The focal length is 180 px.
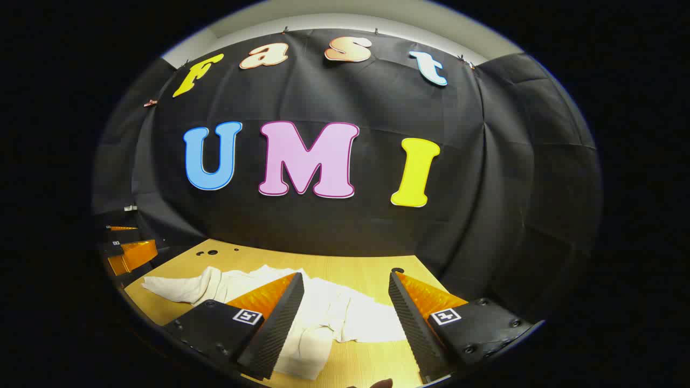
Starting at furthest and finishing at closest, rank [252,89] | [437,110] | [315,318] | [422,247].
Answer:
[422,247]
[437,110]
[252,89]
[315,318]

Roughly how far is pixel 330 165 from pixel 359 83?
1.273 feet

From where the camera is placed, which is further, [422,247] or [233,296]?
[422,247]

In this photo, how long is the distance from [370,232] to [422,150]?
43.1 centimetres

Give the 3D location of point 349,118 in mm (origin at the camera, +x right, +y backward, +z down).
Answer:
(12, -557, -324)

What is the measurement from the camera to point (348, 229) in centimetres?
68.2

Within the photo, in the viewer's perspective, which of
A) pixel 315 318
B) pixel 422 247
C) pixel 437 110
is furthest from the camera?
pixel 422 247

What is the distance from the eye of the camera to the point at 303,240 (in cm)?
69.0

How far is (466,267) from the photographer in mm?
601

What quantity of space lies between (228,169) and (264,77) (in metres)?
0.450

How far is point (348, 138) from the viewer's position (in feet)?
1.877

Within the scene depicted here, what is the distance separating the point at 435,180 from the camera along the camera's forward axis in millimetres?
651

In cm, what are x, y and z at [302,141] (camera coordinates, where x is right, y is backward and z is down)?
(-15.2, -56.2, -22.6)

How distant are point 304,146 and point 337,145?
11.7 centimetres

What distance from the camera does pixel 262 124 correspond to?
0.532 metres

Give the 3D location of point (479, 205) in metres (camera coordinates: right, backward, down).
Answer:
(0.615, -0.628, 0.037)

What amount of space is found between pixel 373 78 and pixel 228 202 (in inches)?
32.61

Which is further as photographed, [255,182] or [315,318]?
[255,182]

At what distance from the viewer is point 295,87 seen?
1.645ft

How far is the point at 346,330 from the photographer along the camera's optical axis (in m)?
0.293

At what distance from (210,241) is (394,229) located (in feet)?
3.095

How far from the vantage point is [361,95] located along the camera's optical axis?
0.539 meters
